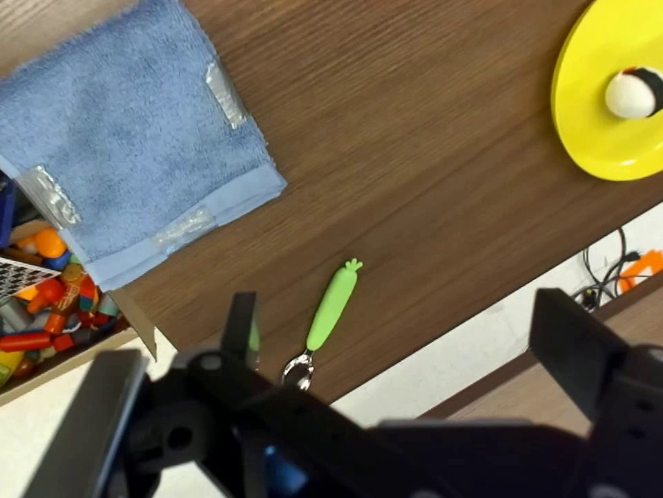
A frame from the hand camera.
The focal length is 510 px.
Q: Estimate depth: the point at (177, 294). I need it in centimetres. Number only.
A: 43
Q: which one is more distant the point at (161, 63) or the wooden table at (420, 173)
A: wooden table at (420, 173)
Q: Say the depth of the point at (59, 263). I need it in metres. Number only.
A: 0.94
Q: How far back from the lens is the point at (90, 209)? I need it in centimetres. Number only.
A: 37
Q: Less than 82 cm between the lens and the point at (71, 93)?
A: yes
